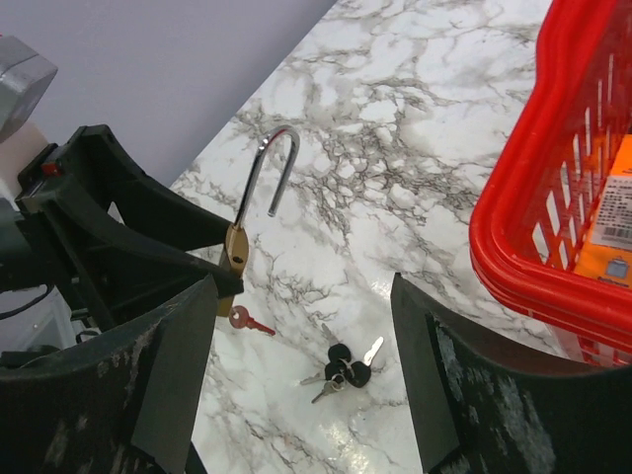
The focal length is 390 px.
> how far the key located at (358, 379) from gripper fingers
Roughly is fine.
253mm in a straight line.
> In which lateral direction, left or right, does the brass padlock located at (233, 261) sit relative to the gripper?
The answer is left.
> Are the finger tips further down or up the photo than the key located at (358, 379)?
In the photo, the finger tips appear further up.
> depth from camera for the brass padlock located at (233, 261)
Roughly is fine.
Close to 256mm.
